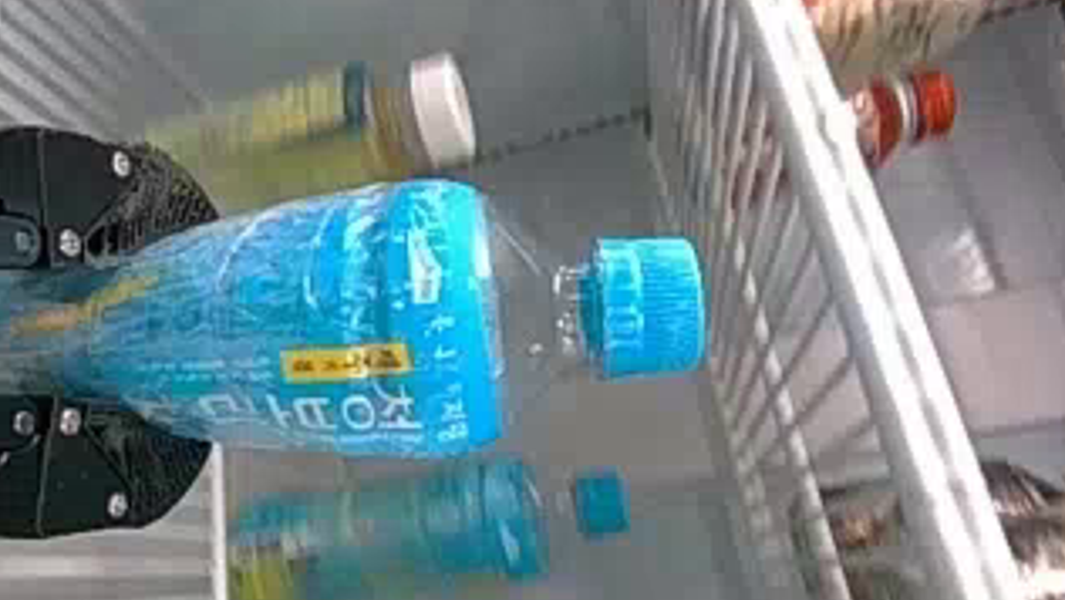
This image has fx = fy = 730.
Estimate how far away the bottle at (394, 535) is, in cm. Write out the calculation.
True size ≈ 20.0 cm
Endpoints: (229, 558), (623, 505)
Size in pixels = √((623 - 229)² + (558 - 505)²) = 398 px
Depth = focal length · true size / size in pixels = 730 · 20.0 / 398 = 36.7 cm
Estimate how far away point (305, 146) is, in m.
0.295
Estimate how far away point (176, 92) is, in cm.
44.2
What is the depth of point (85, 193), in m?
0.145
